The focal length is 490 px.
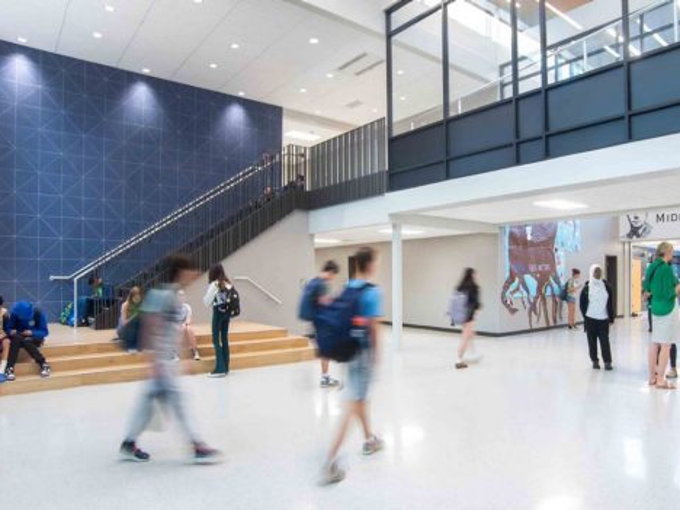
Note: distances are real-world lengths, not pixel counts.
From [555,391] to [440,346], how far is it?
391 cm

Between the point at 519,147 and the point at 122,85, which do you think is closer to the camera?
the point at 519,147

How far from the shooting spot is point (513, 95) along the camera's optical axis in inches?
278

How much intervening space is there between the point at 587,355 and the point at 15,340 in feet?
28.0

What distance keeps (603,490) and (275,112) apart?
41.1 feet

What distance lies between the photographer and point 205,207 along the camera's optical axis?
11855 mm

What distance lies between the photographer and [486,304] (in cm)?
1133

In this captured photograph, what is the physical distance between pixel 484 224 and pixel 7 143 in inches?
397

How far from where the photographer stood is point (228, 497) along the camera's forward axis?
10.2ft

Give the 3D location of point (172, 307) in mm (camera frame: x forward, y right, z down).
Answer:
(3550, -1199, 375)

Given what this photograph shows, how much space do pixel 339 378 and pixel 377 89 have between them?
883 centimetres

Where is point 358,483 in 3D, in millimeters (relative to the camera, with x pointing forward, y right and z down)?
(3261, 124, 1525)

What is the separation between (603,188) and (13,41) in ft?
37.1

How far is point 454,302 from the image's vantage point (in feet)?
24.7

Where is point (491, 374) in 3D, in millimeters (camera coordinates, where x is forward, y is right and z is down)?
(6773, 2135, 1672)

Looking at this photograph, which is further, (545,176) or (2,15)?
(2,15)

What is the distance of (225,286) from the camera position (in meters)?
6.44

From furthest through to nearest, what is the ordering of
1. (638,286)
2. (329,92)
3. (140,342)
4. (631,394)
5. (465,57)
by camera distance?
(638,286) > (329,92) > (465,57) > (631,394) > (140,342)

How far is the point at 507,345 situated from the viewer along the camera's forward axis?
973cm

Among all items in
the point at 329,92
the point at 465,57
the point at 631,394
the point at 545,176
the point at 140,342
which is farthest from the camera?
the point at 329,92

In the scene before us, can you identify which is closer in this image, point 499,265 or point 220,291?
point 220,291

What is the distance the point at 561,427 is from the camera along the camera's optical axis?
4319 mm

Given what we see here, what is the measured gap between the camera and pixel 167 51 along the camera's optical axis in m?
10.6
